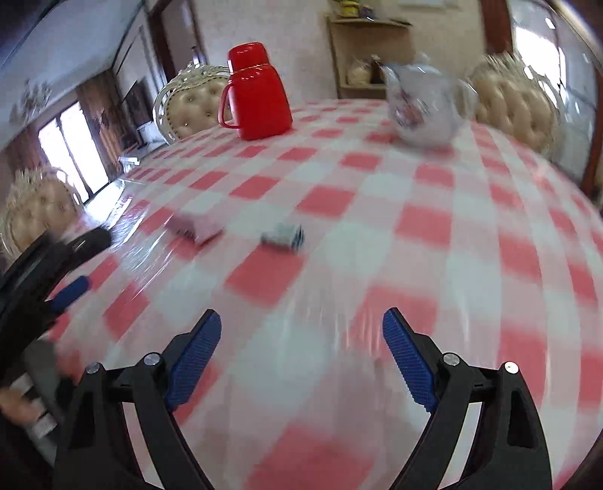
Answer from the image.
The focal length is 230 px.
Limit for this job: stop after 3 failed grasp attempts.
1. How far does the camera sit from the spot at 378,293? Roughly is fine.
16 centimeters
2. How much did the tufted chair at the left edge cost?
Can't tell from the photo.
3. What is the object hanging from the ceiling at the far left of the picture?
It is a chandelier.
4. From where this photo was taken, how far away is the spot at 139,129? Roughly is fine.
282 centimeters
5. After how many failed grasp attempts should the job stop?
The job should stop after 3 failed grasp attempts.
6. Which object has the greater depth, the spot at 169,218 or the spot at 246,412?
The spot at 169,218
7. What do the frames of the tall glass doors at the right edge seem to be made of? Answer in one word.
Wood
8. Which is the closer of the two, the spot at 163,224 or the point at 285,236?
The point at 285,236
